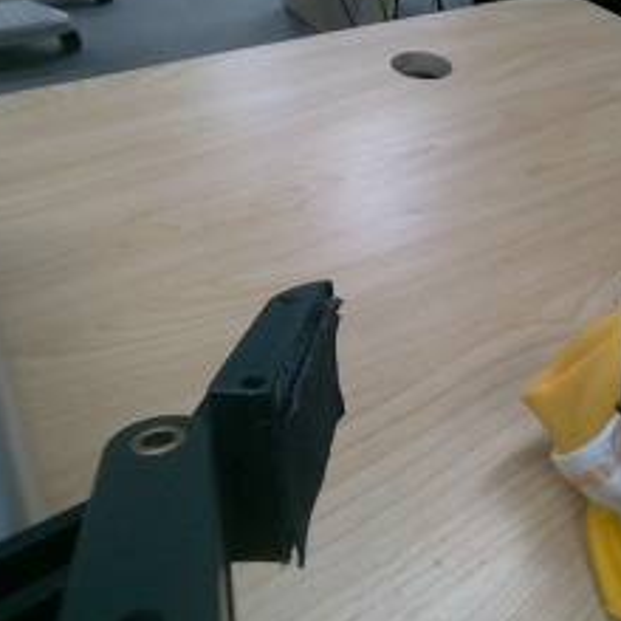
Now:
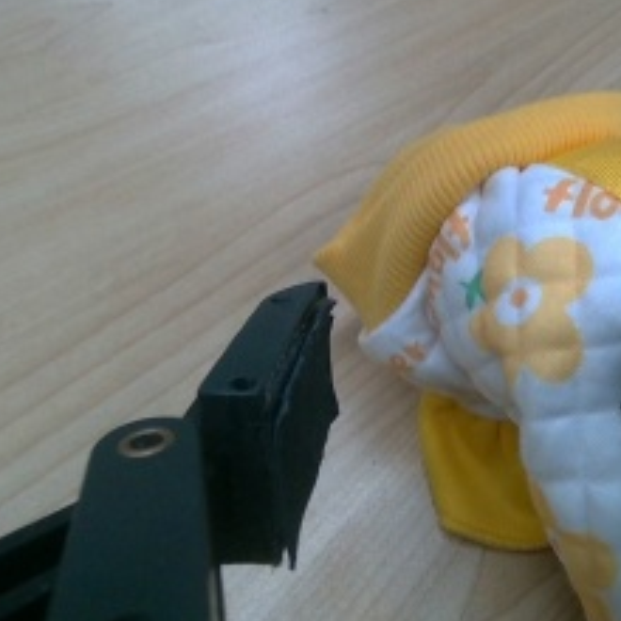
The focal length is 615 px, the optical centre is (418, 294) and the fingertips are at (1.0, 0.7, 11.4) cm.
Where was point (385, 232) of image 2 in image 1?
[591, 381]
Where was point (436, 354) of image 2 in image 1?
[619, 473]
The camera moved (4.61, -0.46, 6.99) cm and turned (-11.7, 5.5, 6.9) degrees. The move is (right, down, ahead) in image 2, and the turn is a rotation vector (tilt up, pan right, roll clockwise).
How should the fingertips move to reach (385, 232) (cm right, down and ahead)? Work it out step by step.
In image 1: (591, 381)
Lens distortion: small
Without the rotation = (591, 381) rotated by (11.7, -5.5, -6.9) degrees = (530, 237)
Parallax in x = 530 − 385 = 145 px
Pixels from centre = 530 − 418 = 112 px
Depth = (focal length × move right − pixels from centre × move ahead) ÷ parallax = (615 × 4.61 − 112 × 6.99) ÷ 145 = (2835.15 − 782.88) ÷ 145 = 2052.27 ÷ 145 = 14.2 cm
Right of the camera = (x − centre x) × depth ÷ focal length = (385 − 418) × 14.2 ÷ 615 = -0.8 cm
Down from the camera = (y − centre y) × depth ÷ focal length = (232 − 294) × 14.2 ÷ 615 = -1.4 cm
From the fingertips = (right, down, depth) − fingertips = (-0.8, -1.4, 14.2) − (1.0, 0.7, 11.4) = (-1.8, -2.1, 2.8) cm
Between the fingers? no
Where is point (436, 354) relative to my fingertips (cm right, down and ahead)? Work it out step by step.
In image 1: (619, 473)
Lens distortion: small
Without the rotation = (619, 473) rotated by (11.7, -5.5, -6.9) degrees = (561, 320)
Parallax in x = 561 − 436 = 125 px
Pixels from centre = 561 − 418 = 143 px
Depth = (focal length × move right − pixels from centre × move ahead) ÷ parallax = (615 × 4.61 − 143 × 6.99) ÷ 125 = (2835.15 − 999.57) ÷ 125 = 1835.58 ÷ 125 = 14.7 cm
Right of the camera = (x − centre x) × depth ÷ focal length = (436 − 418) × 14.7 ÷ 615 = 0.4 cm
Down from the camera = (y − centre y) × depth ÷ focal length = (354 − 294) × 14.7 ÷ 615 = 1.4 cm
From the fingertips = (right, down, depth) − fingertips = (0.4, 1.4, 14.7) − (1.0, 0.7, 11.4) = (-0.6, 0.7, 3.3) cm
Between the fingers? no
